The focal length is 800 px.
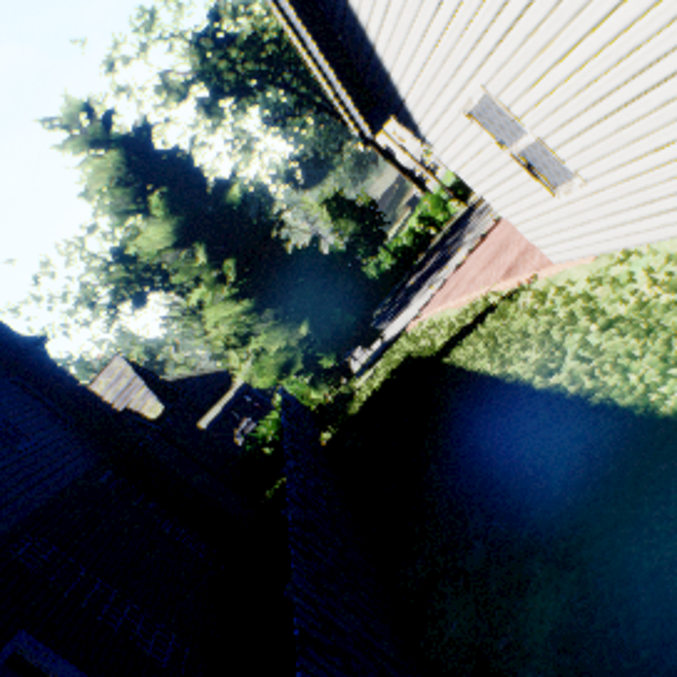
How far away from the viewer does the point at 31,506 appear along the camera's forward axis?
12.4 metres

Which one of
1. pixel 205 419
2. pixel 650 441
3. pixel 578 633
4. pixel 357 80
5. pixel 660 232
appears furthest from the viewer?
pixel 205 419

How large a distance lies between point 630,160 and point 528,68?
4.27ft

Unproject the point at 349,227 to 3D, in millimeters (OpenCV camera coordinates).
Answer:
(836, -6200, 45196)

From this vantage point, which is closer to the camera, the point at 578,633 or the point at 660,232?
the point at 578,633

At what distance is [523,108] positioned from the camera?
26.8ft

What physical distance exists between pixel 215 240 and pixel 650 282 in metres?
23.2

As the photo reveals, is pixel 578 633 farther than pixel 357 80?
No

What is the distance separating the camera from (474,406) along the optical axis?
30.4ft

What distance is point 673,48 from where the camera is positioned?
561 cm

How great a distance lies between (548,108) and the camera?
7771 mm

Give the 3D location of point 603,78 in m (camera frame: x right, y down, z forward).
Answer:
(2.26, -2.19, 6.60)

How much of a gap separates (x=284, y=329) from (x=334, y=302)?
6.75 feet

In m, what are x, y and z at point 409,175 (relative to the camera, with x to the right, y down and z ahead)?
(4.92, -10.74, 52.76)

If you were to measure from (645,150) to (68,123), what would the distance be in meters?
25.8

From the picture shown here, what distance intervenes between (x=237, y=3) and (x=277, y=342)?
2431cm

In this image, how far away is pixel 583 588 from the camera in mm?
4767

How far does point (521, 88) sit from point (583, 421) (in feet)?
11.6

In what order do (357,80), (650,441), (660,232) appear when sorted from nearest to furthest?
(650,441)
(660,232)
(357,80)

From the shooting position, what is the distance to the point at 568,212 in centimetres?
965

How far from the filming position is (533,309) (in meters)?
10.2

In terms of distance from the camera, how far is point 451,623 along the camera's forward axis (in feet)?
20.2

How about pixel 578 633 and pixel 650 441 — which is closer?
pixel 578 633
